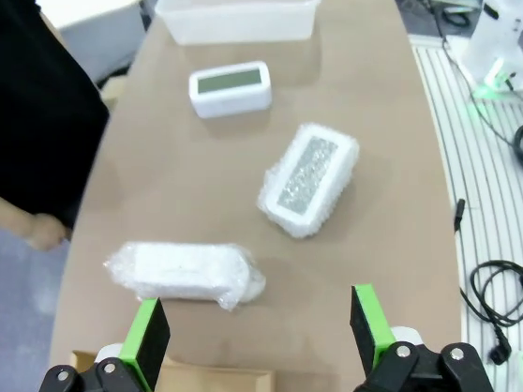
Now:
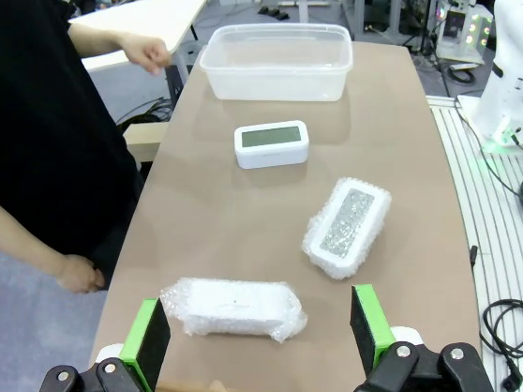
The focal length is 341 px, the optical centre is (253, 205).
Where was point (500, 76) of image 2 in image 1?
[495, 18]
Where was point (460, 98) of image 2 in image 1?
[449, 38]
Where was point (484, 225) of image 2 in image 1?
[473, 176]
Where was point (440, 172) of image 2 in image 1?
[422, 116]
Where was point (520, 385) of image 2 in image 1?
[509, 357]
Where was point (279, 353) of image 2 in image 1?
[236, 318]
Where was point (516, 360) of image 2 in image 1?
[506, 329]
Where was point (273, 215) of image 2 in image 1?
[231, 167]
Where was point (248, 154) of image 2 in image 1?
[205, 101]
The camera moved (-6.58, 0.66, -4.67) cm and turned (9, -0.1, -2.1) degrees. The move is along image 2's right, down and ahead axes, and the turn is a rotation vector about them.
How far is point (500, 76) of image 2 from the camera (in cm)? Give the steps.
Same point in image 1: (495, 18)
Lens distortion: too large to triangulate
Depth by eye ≈ 65.1 cm
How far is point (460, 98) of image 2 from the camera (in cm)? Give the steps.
Same point in image 1: (449, 38)
Lens distortion: too large to triangulate
Depth by eye ≈ 87.2 cm
